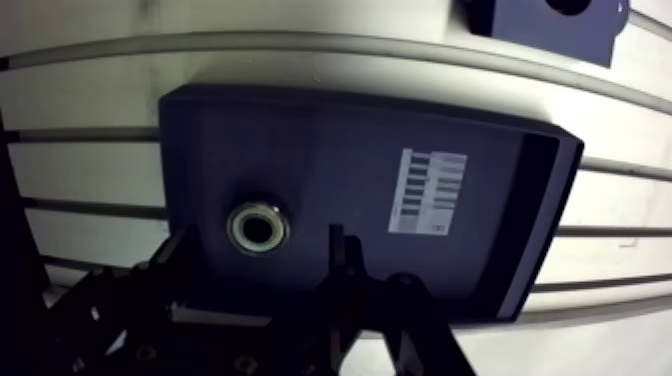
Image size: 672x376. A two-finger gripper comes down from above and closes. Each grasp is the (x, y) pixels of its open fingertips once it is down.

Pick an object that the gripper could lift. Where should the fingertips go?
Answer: [[212, 205], [308, 237]]

